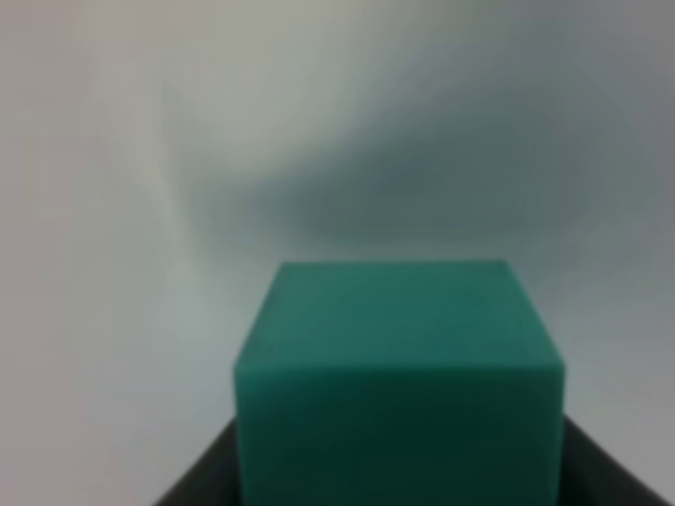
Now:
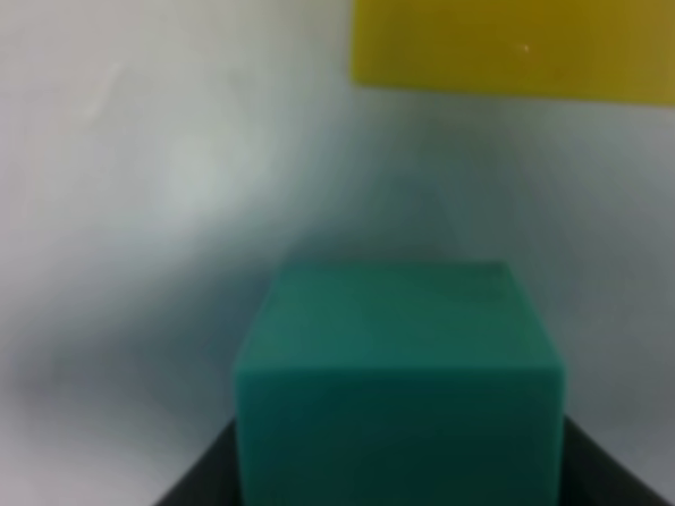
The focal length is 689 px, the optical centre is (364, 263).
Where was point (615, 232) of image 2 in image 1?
out of view
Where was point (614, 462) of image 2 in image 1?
on the gripper
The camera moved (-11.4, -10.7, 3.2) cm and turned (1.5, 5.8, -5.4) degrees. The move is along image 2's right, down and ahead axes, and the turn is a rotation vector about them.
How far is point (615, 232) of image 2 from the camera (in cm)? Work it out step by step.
Match in image 1: out of view, so can't triangulate
Depth ≈ 13.5 cm
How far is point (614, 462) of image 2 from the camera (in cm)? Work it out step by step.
Match in image 1: it moves with the camera, so can't triangulate
Depth ≈ 11.0 cm
